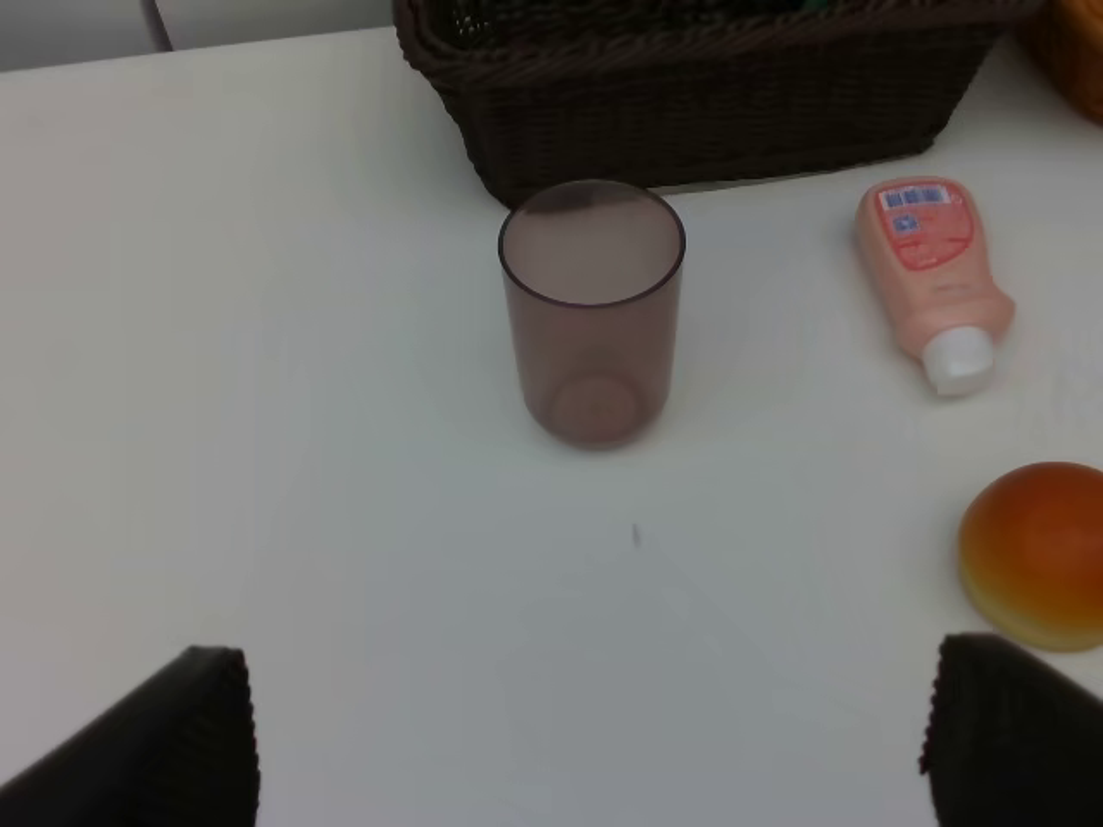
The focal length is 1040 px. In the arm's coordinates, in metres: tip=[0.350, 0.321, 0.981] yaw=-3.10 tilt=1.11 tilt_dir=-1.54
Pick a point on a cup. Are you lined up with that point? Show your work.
Cup: pixel (593, 310)
Going straight down, the gripper lands: below the picture
Error right in the picture ≈ 0.012 m
Error up in the picture ≈ 0.203 m
Picture right, in the arm's axes = (cos(yaw), sin(yaw)) = (cos(-3.10), sin(-3.10)) = (-0.999, -0.042)
Picture up, in the arm's axes = (-sin(yaw), cos(yaw)) = (0.042, -0.999)
Move = error right × picture right + error up × picture up = 0.012 × (-0.999, -0.042) + 0.203 × (0.042, -0.999) = (-0.003, -0.203) m
Target = tip + move = (0.350, 0.321) + (-0.003, -0.203) = (0.347, 0.118) m
Length of the move = √((-0.003)² + (-0.203)²) = 0.203 m
Lined up (within 0.02 m)? 0.203 ≥ 0.02, so no
